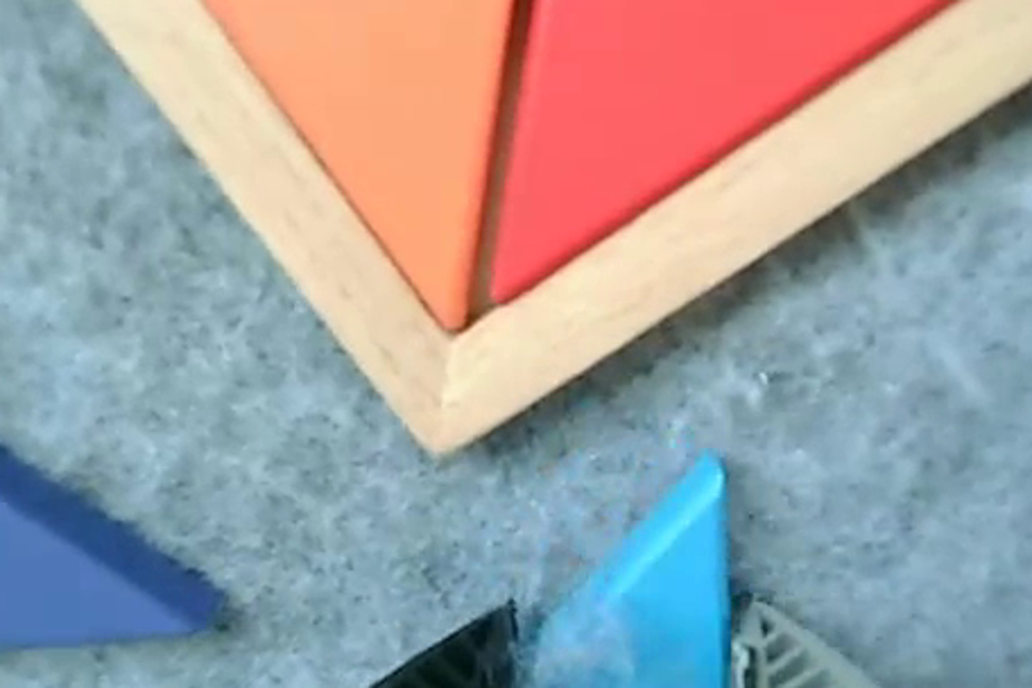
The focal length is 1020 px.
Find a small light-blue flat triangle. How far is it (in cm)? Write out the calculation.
Position in the image: (643, 666)
Edge pixels: (534, 641), (728, 635)
Size in pixels = sqrt((728 - 534)^2 + (641 - 635)^2) = 194 px
Physical size ≈ 2.3 cm
Distance from the camera = focal length * physical size / size in pixels = 1020 * 2.3 / 194 = 12.1 cm
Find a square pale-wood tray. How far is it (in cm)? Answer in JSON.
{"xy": [609, 281], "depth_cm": 9.8}
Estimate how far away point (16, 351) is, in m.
0.11
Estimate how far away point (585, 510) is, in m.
0.12
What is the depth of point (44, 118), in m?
0.10
